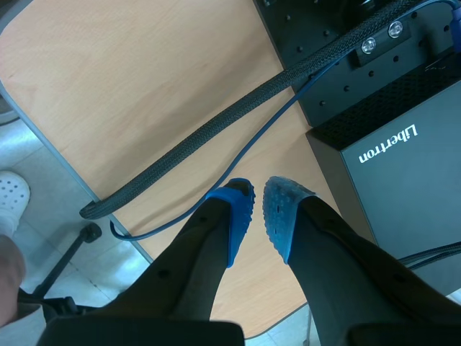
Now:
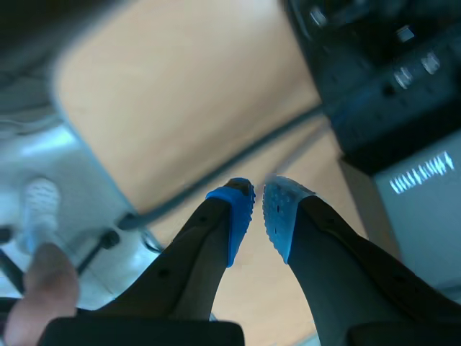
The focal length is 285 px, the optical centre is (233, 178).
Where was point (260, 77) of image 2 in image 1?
[221, 49]
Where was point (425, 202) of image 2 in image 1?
[393, 172]
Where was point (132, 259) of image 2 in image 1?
[116, 252]
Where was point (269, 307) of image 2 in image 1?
[246, 288]
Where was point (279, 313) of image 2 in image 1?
[257, 293]
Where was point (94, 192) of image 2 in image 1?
[70, 184]
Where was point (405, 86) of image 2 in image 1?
[369, 53]
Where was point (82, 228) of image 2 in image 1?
[60, 223]
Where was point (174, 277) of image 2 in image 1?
on the gripper
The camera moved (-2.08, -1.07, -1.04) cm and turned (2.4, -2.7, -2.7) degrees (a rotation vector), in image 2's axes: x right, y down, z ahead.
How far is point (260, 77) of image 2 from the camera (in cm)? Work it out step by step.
Match in image 1: (221, 49)
Lens distortion: small
Without the rotation = (221, 49) rotated by (-2.4, 2.7, 2.7) degrees = (240, 63)
Parallax in x = 240 - 260 = -20 px
Pixels from centre = 240 - 233 = 7 px
Depth = (focal length · move right - pixels from centre · move ahead) / parallax = (285 · (-2.08) - 7 · (-1.04)) / (-20) = (-592.8 - (-7.28)) / (-20) = -585.52 / (-20) = 29.3 cm
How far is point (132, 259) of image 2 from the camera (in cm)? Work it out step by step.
Match in image 1: (116, 252)
Lens distortion: small
Without the rotation = (116, 252) rotated by (-2.4, 2.7, 2.7) degrees = (127, 258)
Parallax in x = 127 - 132 = -5 px, too small to triangulate
Depth ≈ 110.3 cm
